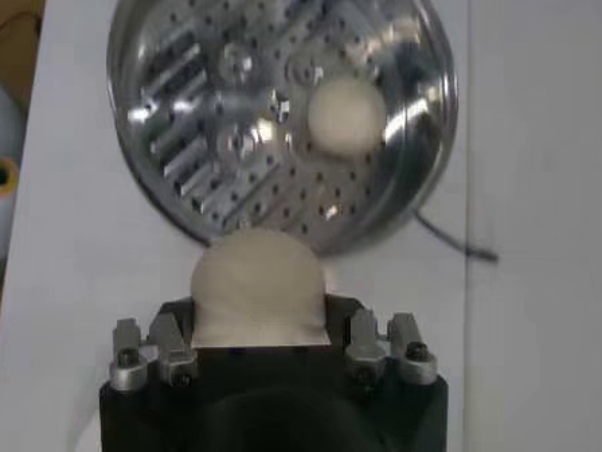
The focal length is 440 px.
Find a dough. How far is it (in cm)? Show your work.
Position in the image: (346, 105)
Edge pixels: (347, 77), (347, 156)
Apparent size = 156 - 77 = 79 px
Actual size ≈ 7.5 cm
Depth = focal length · actual size / apparent size = 440 · 7.5 / 79 = 41.8 cm
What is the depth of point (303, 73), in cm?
43.9
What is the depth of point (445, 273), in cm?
61.3
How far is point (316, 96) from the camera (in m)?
0.422
